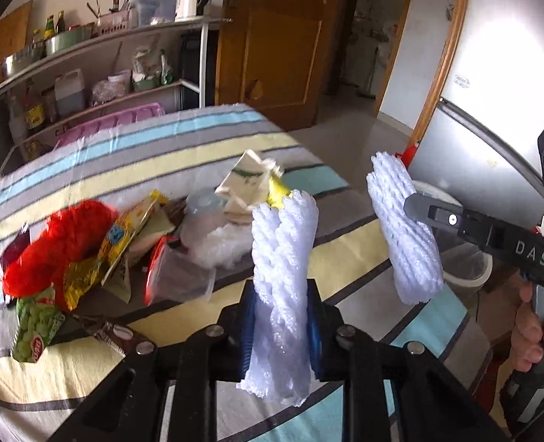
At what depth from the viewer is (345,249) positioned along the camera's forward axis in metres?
0.202

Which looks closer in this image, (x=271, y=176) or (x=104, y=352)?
(x=104, y=352)

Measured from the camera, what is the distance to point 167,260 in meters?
0.140

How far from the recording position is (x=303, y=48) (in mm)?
1104

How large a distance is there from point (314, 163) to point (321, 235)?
12.5 centimetres

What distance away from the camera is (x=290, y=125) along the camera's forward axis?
4.902ft

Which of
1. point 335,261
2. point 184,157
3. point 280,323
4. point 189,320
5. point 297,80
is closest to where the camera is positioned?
point 280,323

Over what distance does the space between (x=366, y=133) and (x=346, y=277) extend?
1962 mm

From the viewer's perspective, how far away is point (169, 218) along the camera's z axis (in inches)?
6.87

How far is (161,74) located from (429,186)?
1.227 m

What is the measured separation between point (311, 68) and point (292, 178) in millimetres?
1376

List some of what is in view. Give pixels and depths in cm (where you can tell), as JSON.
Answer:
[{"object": "striped tablecloth", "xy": [169, 148], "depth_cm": 28.9}, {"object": "fridge", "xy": [490, 125]}, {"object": "white foam net sleeve", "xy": [282, 254]}]

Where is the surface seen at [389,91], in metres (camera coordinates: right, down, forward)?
(1.237, -1.384, 1.967)

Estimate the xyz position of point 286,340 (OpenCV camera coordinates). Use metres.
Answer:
(0.005, 0.048, 0.085)

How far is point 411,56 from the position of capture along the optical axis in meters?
1.559

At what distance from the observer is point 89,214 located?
0.480 ft

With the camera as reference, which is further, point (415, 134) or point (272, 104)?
point (272, 104)

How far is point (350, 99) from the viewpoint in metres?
2.644
